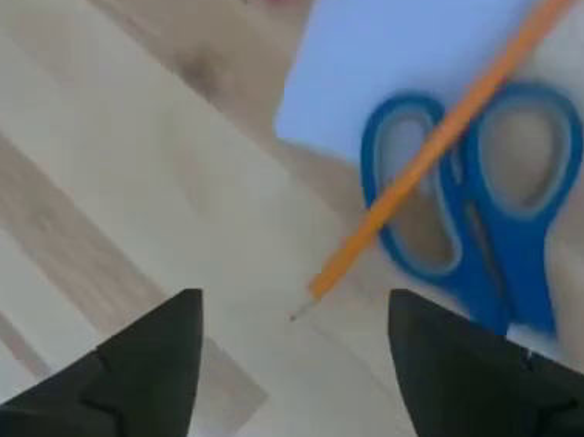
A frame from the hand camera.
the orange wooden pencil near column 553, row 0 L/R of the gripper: right
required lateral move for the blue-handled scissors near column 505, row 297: right
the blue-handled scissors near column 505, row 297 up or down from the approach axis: down
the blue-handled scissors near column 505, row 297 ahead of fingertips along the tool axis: 2.4 inches
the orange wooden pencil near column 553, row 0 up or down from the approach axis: up
